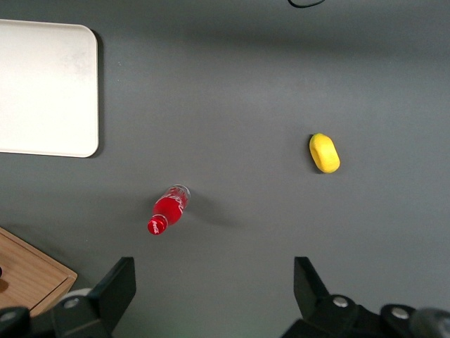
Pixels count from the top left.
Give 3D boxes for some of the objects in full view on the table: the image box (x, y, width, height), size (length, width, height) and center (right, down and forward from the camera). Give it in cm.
- red Coca-Cola bottle: [148, 184, 43, 51], [4.7, 4.0, 19.2], [-9.8, 6.5, 51.4] cm
- yellow mango: [309, 133, 31, 40], [8.1, 4.4, 5.4], [20.3, -3.4, 56.3] cm

